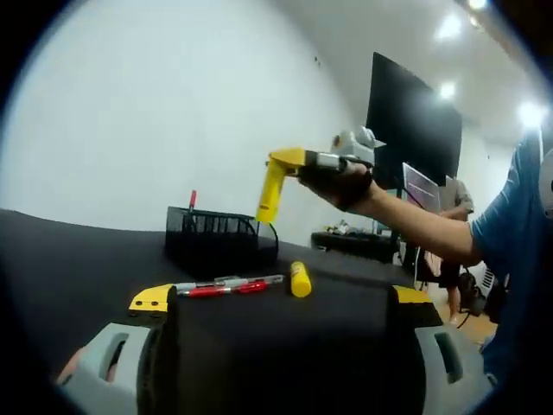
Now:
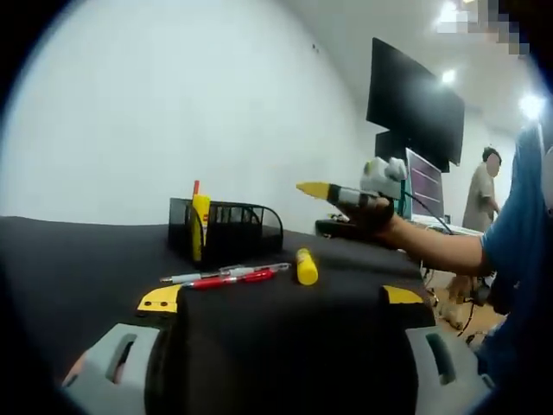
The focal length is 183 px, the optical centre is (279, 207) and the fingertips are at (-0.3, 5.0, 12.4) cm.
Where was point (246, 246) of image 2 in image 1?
[242, 258]
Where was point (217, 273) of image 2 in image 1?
[212, 283]
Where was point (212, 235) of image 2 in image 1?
[209, 244]
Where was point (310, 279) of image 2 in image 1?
[304, 292]
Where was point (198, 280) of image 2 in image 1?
[193, 289]
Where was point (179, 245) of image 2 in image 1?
[175, 253]
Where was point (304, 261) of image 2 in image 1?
[298, 274]
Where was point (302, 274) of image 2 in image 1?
[296, 287]
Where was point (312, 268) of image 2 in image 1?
[306, 280]
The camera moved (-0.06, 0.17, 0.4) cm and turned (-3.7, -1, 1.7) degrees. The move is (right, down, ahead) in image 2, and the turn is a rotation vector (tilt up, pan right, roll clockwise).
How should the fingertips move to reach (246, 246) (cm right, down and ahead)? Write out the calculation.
Match in image 1: (242, 258)
Lens distortion: small
Without the rotation = (242, 258) rotated by (3.7, 1, -1.7) degrees = (247, 246)
Disparity in x = 247 - 246 = 1 px, too small to triangulate
Estimated depth: about 38.1 cm
Right of the camera: about -7.0 cm
Down from the camera: about 8.4 cm
Offset = (right, down, depth) - fingertips = (-7.0, 8.4, 38.1) - (-0.3, 5.0, 12.4) = (-6.7, 3.4, 25.7) cm
Would closing now pinch that exact spot? no
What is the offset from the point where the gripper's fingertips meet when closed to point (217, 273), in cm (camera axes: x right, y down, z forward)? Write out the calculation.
Match in image 1: (212, 283)
Lens distortion: too large to triangulate
Estimated depth: about 22.3 cm
Right of the camera: about -8.3 cm
Down from the camera: about 8.8 cm
Offset = (right, down, depth) - fingertips = (-8.3, 8.8, 22.3) - (-0.3, 5.0, 12.4) = (-8.0, 3.8, 9.9) cm
Would closing now pinch that exact spot? no
